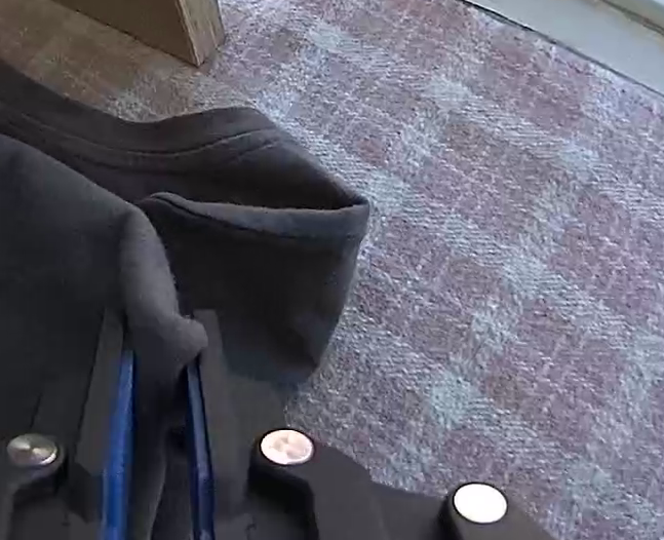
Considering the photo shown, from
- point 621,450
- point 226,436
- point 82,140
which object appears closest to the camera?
point 226,436

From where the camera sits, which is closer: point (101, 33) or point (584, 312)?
point (584, 312)

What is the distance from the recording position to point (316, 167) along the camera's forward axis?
0.17m

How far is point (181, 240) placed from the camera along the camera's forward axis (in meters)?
0.16

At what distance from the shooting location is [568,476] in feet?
0.52

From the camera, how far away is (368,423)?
6.61 inches

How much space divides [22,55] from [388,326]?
0.18 m

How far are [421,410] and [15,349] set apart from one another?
4.19 inches

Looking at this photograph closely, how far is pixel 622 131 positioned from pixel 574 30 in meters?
0.04

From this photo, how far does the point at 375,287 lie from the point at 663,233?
91mm

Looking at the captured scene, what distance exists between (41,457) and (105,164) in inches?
5.58

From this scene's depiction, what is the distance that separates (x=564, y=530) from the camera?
0.15 m

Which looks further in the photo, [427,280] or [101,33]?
[101,33]

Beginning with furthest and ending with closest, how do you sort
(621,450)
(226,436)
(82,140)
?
(82,140), (621,450), (226,436)

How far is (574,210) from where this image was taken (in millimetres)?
183

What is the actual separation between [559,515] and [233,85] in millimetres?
173

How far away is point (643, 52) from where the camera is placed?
19.1 centimetres

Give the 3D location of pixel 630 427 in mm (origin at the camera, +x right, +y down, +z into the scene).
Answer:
(85, 46, 160)

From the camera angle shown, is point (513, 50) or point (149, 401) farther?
point (513, 50)

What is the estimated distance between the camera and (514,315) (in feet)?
0.57

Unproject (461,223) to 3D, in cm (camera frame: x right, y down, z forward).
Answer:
(3.9, -1.3, 18.7)

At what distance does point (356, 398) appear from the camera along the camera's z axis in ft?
0.56

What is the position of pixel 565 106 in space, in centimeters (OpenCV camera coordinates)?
(7.9, -4.9, 19.3)
